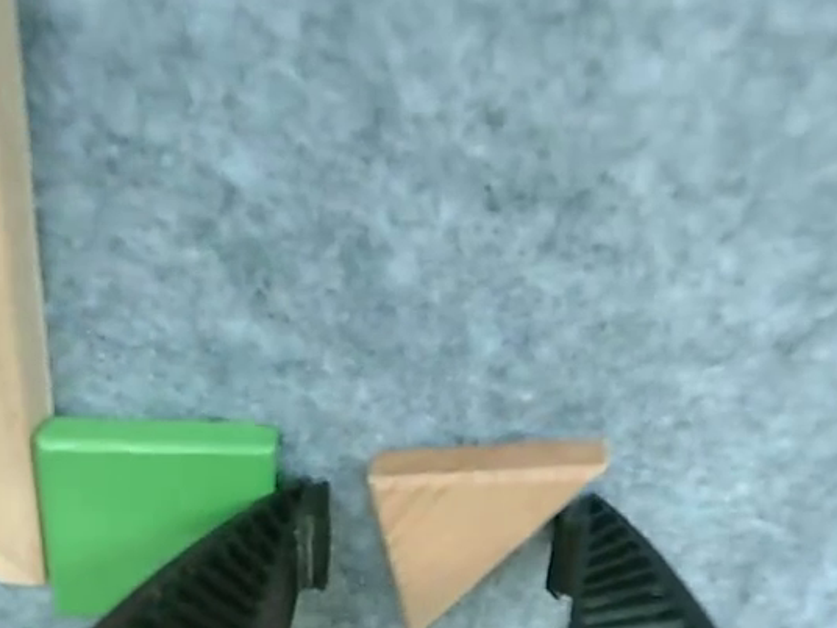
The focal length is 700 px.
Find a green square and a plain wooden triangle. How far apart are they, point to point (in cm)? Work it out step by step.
Green square: at (153, 494), depth: about 10.7 cm
Plain wooden triangle: at (456, 511), depth: about 10.9 cm
Gap across the image: about 4.6 cm
Depth gap = 10.9 - 10.7 = 0.2 cm
Straight-line distance = sqrt(gap across the image^2 + depth gap^2) = sqrt(4.6^2 + 0.2^2) = 4.6 cm
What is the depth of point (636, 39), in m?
0.083
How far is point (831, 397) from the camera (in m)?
0.106
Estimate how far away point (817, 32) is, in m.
0.082
